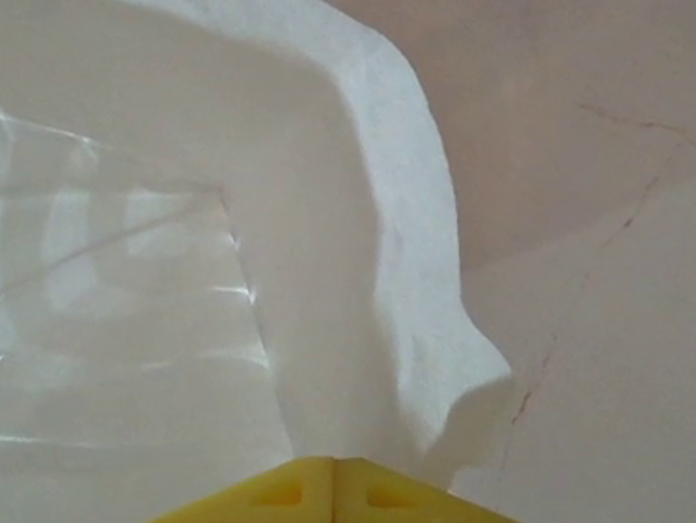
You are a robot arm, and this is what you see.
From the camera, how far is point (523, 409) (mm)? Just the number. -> 274
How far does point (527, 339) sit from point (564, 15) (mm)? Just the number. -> 114
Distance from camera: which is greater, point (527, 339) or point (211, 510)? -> point (527, 339)
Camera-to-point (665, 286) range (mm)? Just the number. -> 261
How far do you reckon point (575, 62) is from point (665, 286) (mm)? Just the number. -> 84
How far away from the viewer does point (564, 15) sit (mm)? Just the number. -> 248
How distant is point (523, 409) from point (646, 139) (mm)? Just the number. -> 106
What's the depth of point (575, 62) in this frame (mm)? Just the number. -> 250
